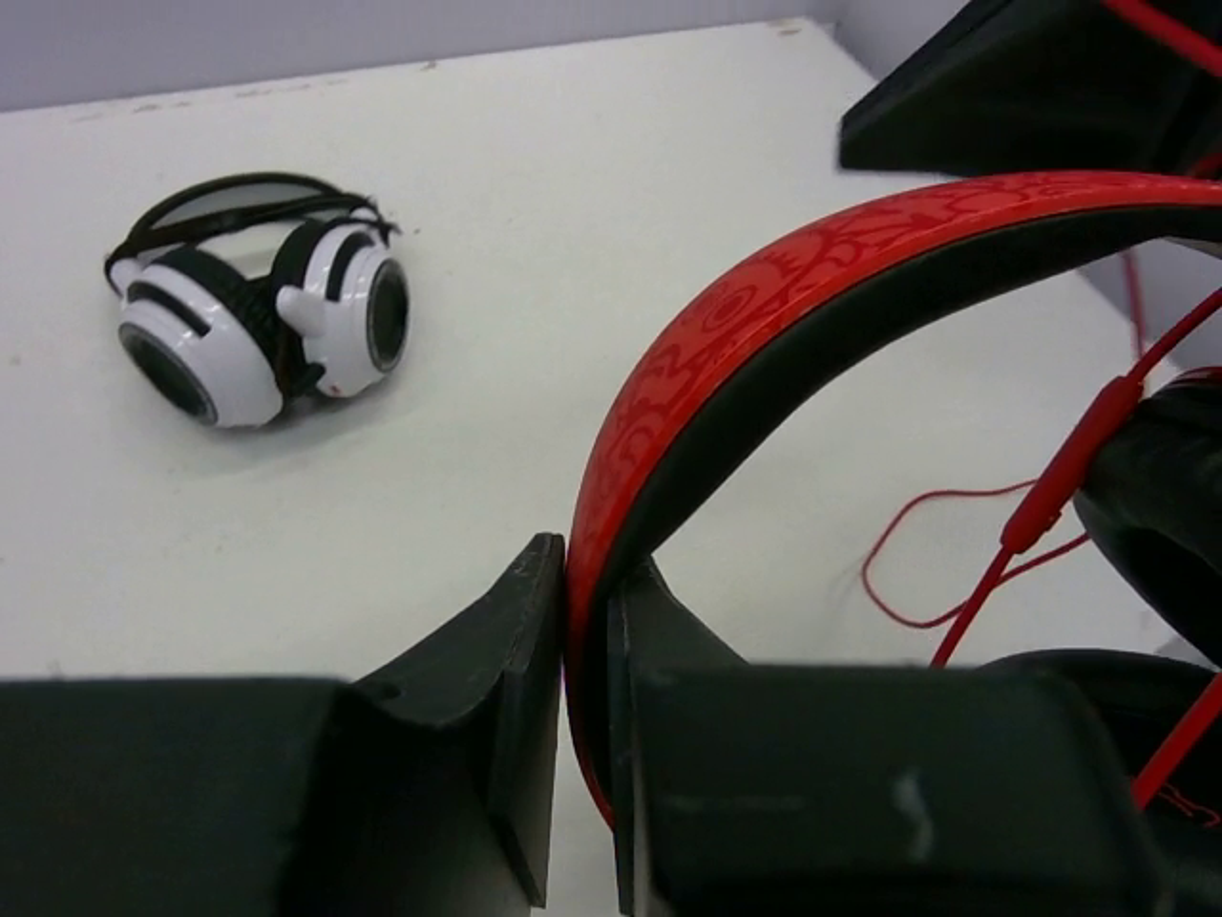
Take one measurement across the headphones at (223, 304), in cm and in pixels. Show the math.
True span ~ 14.5 cm
Edge pixels: (118, 326), (401, 268)
Apparent span = sqrt((401 - 118)**2 + (326 - 268)**2) = 289 px
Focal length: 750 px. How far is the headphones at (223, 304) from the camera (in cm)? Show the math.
Distance from the camera = focal length * true span / apparent span = 750 * 14.5 / 289 = 37.6 cm
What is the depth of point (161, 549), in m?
0.388
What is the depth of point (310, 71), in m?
0.621
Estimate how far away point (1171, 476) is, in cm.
13.1
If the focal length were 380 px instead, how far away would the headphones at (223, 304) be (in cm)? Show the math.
Distance from the camera = focal length * true span / apparent span = 380 * 14.5 / 289 = 19.1 cm
